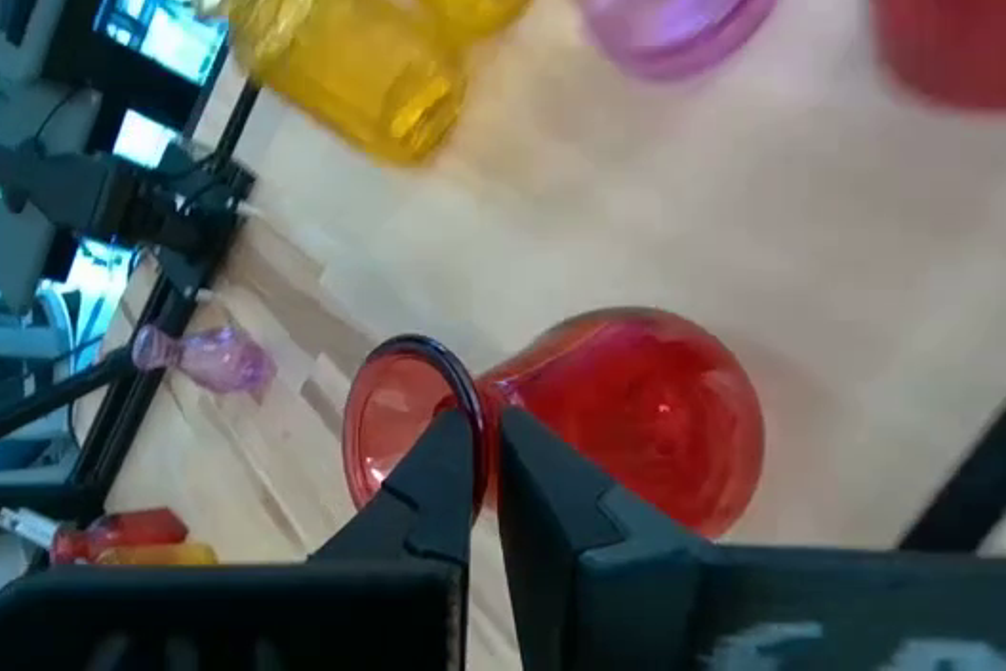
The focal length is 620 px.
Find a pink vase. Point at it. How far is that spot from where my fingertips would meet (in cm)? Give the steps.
Where the fingertips would meet: at (484, 434), depth ~ 10.9 cm
Pink vase: at (667, 29), depth ~ 19.5 cm
Ahead = object depth - fingertip depth = 19.5 - 10.9 = 8.6 cm
Right of the fingertips ~ 6.6 cm
Down from the fingertips ~ -11.3 cm
Total distance = sqrt(ahead**2 + right**2 + down**2) = sqrt(8.6**2 + 6.6**2 + (-11.3)**2) = 15.7 cm
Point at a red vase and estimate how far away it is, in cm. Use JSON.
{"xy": [633, 384], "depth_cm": 14.4}
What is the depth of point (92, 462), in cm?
76.1
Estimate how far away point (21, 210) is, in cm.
100.1
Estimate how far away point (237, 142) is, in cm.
68.8
